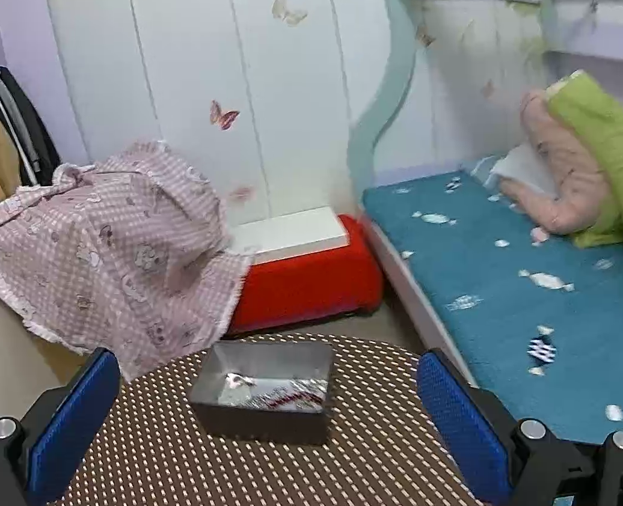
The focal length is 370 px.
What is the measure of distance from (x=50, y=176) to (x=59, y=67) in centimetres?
47.3

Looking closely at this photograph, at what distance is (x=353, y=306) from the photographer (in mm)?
1526

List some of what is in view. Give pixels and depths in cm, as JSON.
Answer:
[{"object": "jewelry", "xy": [285, 394], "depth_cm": 42.0}]

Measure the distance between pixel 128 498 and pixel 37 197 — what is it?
102.9 cm

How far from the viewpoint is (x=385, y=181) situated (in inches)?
64.83

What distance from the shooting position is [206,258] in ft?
4.421

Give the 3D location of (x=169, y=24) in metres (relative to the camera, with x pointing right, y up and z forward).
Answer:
(-0.536, 0.913, 1.189)

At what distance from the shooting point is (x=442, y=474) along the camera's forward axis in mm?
300

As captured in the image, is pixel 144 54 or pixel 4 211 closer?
pixel 4 211

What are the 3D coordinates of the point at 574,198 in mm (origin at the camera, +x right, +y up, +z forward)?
(873, 172, 986)

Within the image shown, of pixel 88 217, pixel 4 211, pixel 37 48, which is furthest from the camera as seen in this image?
pixel 37 48

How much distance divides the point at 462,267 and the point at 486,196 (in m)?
0.532

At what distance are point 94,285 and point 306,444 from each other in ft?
2.396

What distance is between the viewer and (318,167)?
158.8 centimetres

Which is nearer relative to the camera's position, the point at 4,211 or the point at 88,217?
the point at 88,217

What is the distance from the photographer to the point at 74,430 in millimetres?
73

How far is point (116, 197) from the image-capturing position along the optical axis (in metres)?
0.922

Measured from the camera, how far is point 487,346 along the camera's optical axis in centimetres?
78.1
